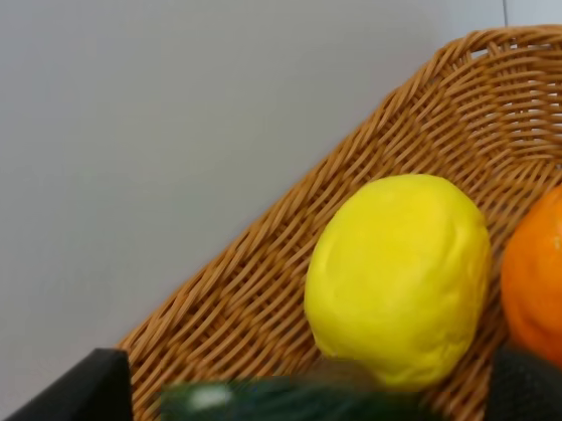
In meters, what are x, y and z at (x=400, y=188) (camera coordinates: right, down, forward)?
(0.042, -0.008, 0.214)

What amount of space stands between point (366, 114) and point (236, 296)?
104 millimetres

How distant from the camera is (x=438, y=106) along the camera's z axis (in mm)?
279

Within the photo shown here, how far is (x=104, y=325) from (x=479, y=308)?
131 millimetres

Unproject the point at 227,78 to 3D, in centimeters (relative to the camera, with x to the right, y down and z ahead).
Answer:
(-1.9, -4.8, 22.3)

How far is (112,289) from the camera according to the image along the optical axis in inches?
8.57

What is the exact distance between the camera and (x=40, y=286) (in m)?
0.201

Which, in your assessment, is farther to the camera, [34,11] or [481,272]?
[481,272]

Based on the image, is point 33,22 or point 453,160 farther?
point 453,160

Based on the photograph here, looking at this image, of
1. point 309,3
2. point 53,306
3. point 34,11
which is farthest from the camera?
point 309,3

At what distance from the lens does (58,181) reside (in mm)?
194

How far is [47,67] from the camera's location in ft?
0.597

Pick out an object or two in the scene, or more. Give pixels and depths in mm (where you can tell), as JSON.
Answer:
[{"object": "lemon", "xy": [400, 276], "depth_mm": 192}, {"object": "blurred dark green halved avocado", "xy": [300, 416]}]

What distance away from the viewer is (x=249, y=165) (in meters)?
0.241

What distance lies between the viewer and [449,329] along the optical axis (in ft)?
0.637

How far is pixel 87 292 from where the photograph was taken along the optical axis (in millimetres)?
212

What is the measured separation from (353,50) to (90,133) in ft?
0.389

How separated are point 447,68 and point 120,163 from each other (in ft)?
0.518
